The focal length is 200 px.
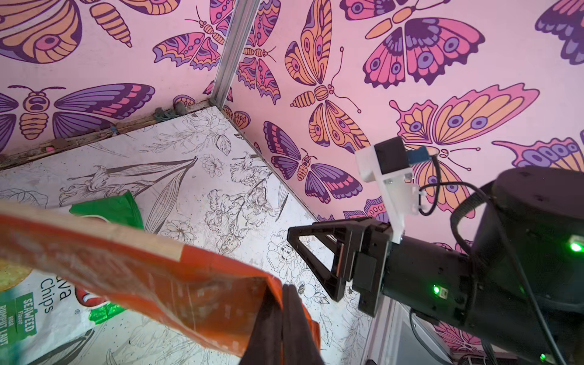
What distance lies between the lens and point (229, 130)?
0.59 meters

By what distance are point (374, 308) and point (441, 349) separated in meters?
0.67

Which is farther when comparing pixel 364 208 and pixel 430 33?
pixel 364 208

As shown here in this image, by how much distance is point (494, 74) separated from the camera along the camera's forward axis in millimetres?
316

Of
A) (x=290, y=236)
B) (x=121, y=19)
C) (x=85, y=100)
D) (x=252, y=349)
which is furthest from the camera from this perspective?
(x=85, y=100)

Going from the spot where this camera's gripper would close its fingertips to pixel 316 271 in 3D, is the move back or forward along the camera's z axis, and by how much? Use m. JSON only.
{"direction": "forward", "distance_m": 0.101}

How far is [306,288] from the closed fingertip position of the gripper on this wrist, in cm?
42.7

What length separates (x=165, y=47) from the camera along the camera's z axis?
0.42m

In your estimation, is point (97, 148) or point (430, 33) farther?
point (97, 148)

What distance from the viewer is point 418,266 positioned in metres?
0.17

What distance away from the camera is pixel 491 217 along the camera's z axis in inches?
5.30

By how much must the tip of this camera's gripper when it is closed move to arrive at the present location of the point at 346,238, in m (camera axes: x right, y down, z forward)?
(0.055, -0.002, 0.083)

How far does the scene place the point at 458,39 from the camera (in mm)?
322

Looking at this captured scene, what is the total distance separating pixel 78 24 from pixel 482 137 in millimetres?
660

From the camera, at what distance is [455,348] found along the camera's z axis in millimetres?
583

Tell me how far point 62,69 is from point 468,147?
2.259 ft

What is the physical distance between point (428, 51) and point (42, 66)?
0.60 meters

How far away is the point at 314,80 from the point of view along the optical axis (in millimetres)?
466

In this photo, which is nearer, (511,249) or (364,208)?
(511,249)

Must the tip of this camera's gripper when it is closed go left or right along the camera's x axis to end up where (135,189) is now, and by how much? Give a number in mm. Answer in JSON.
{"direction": "left", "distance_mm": 286}

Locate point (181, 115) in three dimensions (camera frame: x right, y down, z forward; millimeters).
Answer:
(-265, -155, 536)

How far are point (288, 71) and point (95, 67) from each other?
1.198 ft

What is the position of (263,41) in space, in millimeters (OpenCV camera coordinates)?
(-45, -309, 490)

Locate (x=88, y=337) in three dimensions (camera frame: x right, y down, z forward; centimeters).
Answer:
(-26.7, 20.5, 28.0)

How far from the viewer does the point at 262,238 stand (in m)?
0.48

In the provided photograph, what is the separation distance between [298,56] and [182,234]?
0.43 metres

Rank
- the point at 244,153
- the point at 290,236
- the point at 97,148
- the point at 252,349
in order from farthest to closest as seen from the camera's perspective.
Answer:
the point at 244,153, the point at 97,148, the point at 290,236, the point at 252,349
